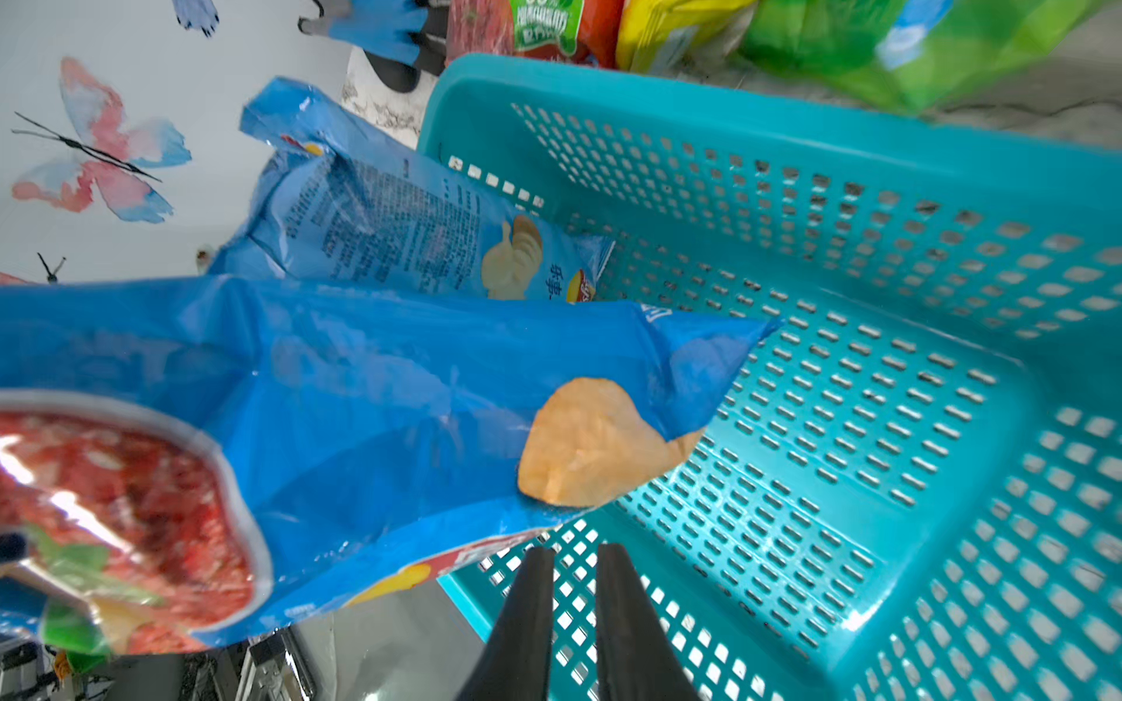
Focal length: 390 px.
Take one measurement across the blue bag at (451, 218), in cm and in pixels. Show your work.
Physical size ~ 19.1 cm
Edges: (259, 178), (609, 252)
Apparent size = sqrt((609 - 259)**2 + (252 - 178)**2) = 358 px
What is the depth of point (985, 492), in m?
0.174
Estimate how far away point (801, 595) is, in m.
0.221
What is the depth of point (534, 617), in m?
0.074
